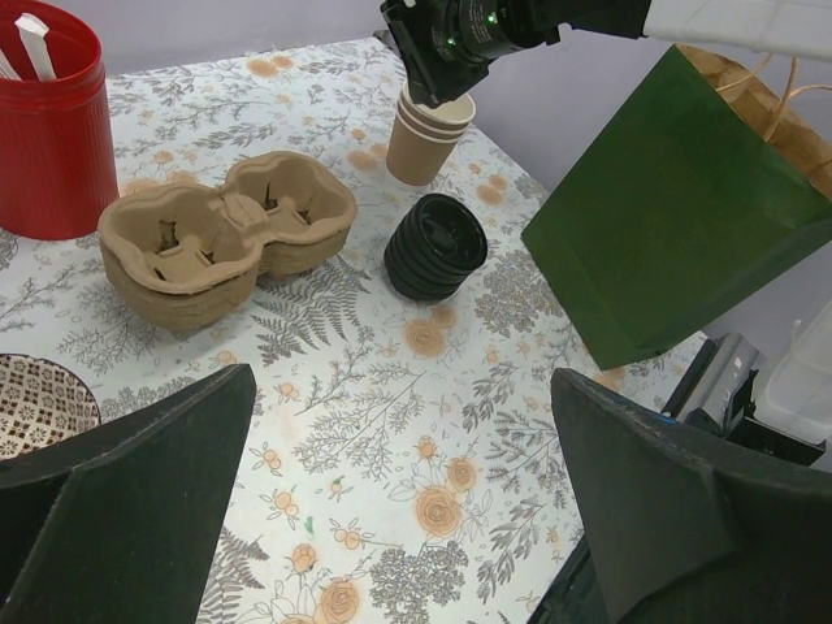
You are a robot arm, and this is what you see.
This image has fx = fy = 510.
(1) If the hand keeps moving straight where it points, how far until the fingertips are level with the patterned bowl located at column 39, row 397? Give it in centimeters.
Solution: 9 cm
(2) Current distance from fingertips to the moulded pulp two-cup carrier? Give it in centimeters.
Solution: 32 cm
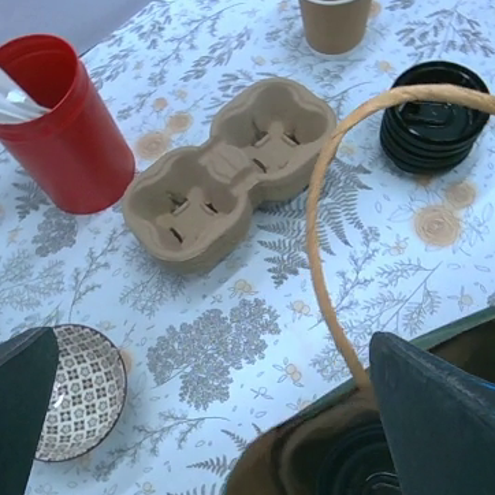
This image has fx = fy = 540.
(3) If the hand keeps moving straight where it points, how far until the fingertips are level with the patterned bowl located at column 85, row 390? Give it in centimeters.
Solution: 15 cm
